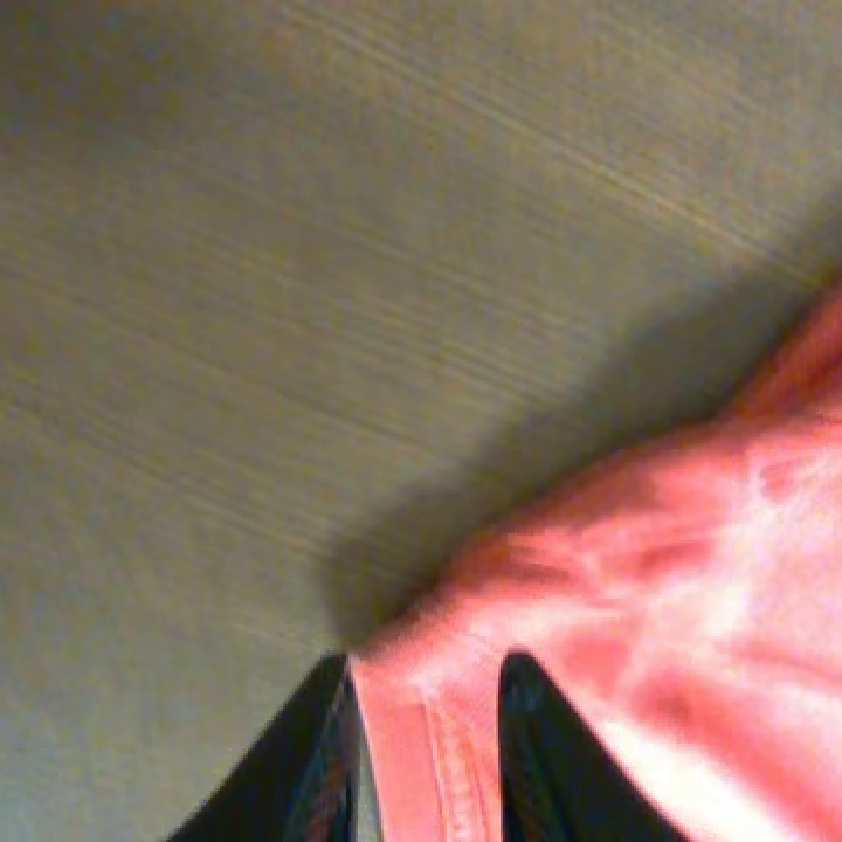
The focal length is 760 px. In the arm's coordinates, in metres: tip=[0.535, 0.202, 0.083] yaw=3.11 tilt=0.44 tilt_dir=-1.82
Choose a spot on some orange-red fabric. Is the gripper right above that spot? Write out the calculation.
Orange-red fabric: pixel (840, 599)
Spot straight below the gripper: (393, 550)
Offset right in the picture ~ 0.115 m
Offset up in the picture ~ -0.013 m
Picture right, in the arm's axes = (cos(yaw), sin(yaw)) = (cos(3.11), sin(3.11)) = (-1.000, 0.032)
Picture up, in the arm's axes = (-sin(yaw), cos(yaw)) = (-0.032, -1.000)
Move = offset right * picture right + offset up * picture up = 0.115 * (-1.000, 0.032) + (-0.013) * (-0.032, -1.000) = (-0.115, 0.017) m
Goal = tip + move = (0.535, 0.202) + (-0.115, 0.017) = (0.420, 0.219) m
Distance to move = sqrt((-0.115)**2 + 0.017**2) = 0.116 m
Lined up (within 0.02 m)? 0.116 >= 0.02, so no
